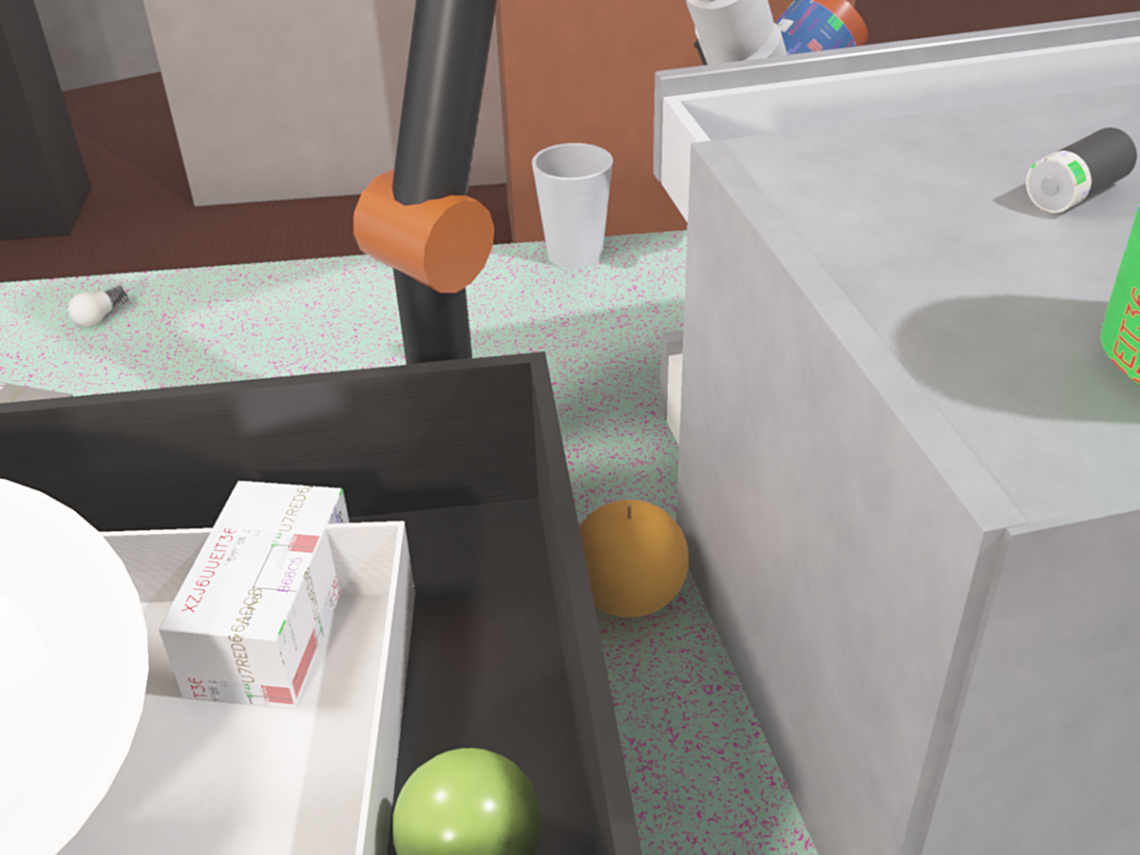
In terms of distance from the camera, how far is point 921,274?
51.5 cm

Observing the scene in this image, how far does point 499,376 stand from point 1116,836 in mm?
431

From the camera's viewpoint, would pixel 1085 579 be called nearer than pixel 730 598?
Yes

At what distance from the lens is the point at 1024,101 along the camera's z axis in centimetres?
65.2

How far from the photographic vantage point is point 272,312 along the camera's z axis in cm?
103.8

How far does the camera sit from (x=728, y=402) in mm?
635

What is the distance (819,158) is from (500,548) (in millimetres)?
338

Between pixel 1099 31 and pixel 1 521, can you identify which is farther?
pixel 1099 31

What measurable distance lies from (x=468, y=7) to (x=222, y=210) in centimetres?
198.6

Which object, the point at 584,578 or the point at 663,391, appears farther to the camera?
the point at 663,391

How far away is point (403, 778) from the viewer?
0.656 meters

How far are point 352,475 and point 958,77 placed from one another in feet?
1.574

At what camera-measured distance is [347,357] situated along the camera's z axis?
0.980 m

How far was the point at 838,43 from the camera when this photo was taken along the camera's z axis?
978 millimetres

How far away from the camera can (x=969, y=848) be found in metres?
0.513

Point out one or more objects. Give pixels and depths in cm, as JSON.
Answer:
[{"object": "cup", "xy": [573, 201], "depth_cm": 102.9}, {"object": "box", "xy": [256, 597], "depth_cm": 67.9}]

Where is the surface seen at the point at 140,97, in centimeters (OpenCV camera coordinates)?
(-109.6, -84.2, 302.3)

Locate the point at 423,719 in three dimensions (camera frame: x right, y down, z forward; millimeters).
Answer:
(-85, 169, 687)
